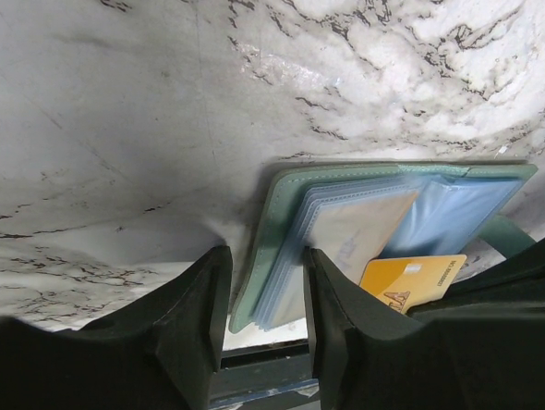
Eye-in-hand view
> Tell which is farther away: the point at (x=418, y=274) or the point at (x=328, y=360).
The point at (x=418, y=274)
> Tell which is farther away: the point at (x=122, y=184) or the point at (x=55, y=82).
The point at (x=122, y=184)
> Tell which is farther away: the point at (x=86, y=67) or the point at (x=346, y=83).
The point at (x=346, y=83)
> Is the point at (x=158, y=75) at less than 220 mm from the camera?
Yes
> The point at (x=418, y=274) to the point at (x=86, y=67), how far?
About 183 mm
